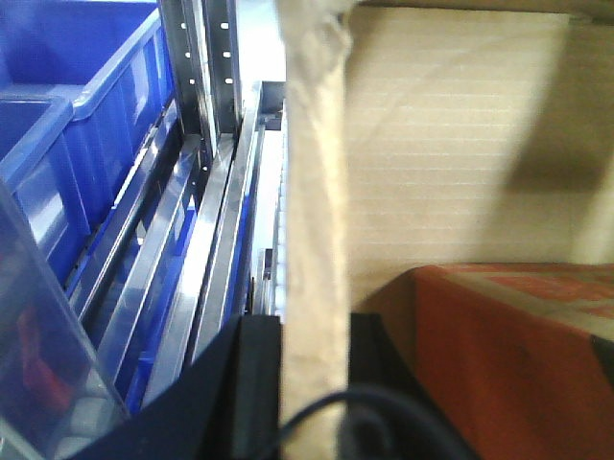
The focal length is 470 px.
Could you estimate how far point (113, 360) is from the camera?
45.8 centimetres

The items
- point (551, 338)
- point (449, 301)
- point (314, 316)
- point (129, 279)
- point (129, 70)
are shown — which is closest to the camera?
point (314, 316)

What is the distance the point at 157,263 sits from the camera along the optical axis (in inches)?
22.24

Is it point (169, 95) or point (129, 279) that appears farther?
point (169, 95)

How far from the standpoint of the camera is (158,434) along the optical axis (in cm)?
6.8

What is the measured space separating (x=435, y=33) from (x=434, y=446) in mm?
231

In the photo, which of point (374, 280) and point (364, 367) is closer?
point (364, 367)

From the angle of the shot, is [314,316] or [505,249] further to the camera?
[505,249]

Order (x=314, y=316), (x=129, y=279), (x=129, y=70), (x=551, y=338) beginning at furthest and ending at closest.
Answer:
(x=129, y=70)
(x=129, y=279)
(x=551, y=338)
(x=314, y=316)

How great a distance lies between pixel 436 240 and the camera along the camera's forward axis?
262 millimetres

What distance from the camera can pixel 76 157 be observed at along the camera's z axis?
547 millimetres

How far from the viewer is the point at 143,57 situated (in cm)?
79.6

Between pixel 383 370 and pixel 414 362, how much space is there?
191mm

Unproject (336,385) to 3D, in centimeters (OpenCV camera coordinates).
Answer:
(0.7, 2.8, 7.6)

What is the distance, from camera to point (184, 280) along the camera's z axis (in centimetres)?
50.6

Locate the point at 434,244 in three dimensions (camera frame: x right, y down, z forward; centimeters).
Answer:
(7.6, 2.0, 26.2)

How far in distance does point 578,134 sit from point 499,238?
7.3cm

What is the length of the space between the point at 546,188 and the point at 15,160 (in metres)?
0.413

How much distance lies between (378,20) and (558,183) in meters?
0.135

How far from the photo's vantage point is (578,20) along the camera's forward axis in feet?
0.843

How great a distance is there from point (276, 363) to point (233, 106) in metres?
0.724

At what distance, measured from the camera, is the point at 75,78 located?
3.288ft

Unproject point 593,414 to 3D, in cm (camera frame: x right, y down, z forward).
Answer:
(9.0, 6.2, 14.4)
